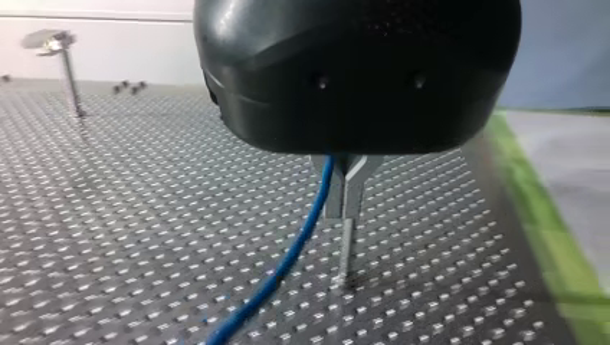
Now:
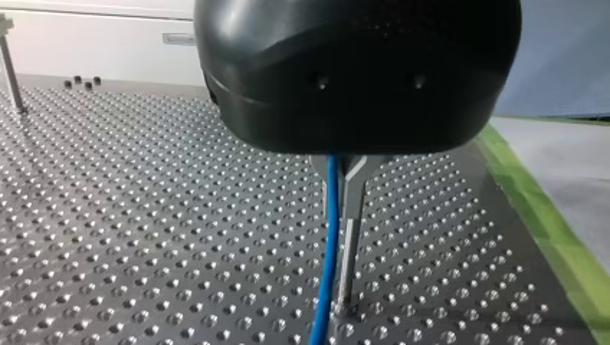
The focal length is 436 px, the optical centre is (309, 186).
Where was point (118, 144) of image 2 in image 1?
[161, 144]
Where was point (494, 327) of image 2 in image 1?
[471, 299]
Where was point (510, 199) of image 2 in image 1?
[508, 189]
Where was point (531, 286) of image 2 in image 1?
[513, 265]
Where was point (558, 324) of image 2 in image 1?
[530, 297]
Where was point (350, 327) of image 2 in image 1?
[349, 296]
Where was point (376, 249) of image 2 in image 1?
[380, 233]
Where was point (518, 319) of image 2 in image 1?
[495, 293]
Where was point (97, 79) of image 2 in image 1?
[142, 84]
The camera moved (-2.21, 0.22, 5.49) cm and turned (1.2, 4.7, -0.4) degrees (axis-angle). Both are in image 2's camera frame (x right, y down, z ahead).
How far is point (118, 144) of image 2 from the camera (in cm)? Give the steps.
In image 1: (161, 144)
Lens distortion: small
Without the rotation = (161, 144) rotated by (-1.2, -4.7, 0.4) degrees = (120, 151)
Parallax in y = 151 - 144 = 7 px, too small to triangulate
Depth by eye ~ 46.6 cm
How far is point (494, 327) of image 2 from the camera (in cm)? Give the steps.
In image 1: (471, 299)
Lens distortion: small
Without the rotation = (471, 299) rotated by (-1.2, -4.7, 0.4) degrees = (431, 307)
Parallax in x = 431 - 494 = -63 px
Pixels from centre = 431 - 309 = 122 px
Depth = (focal length * move right - pixels from centre * move ahead) / parallax = (436 * (-2.21) - 122 * 5.49) / (-63) = (-963.56 - 669.78) / (-63) = -1633.34 / (-63) = 25.9 cm
